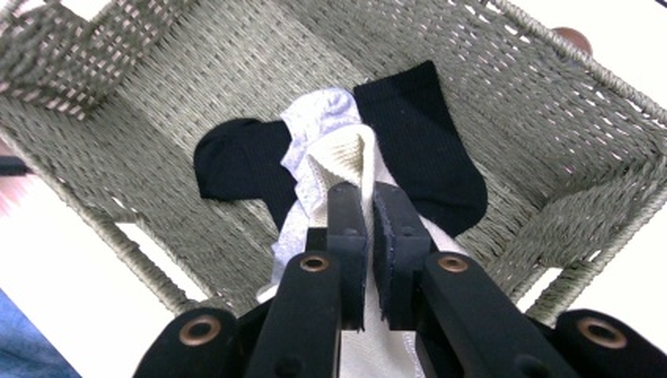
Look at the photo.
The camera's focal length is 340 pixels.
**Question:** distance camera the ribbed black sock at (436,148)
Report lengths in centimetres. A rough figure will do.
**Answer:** 29 cm.

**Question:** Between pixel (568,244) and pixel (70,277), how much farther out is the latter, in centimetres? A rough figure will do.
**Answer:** 12 cm.

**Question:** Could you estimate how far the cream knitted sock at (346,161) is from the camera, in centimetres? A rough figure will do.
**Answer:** 14 cm.

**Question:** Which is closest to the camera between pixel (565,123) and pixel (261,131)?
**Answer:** Pixel (565,123).

